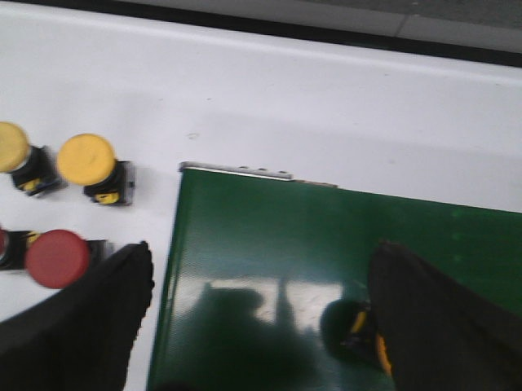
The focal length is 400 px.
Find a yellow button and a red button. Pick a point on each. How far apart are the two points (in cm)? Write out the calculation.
Yellow button: pixel (86, 160), depth: about 27.1 cm
Red button: pixel (57, 258), depth: about 25.2 cm
Difference across the image: about 6.3 cm
Depth difference = 27.1 - 25.2 = 1.9 cm
Distance = sqrt(difference across the image^2 + depth difference^2) = sqrt(6.3^2 + 1.9^2) = 6.6 cm
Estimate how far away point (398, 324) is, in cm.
9.7
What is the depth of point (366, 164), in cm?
35.7
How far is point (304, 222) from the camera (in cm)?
27.1
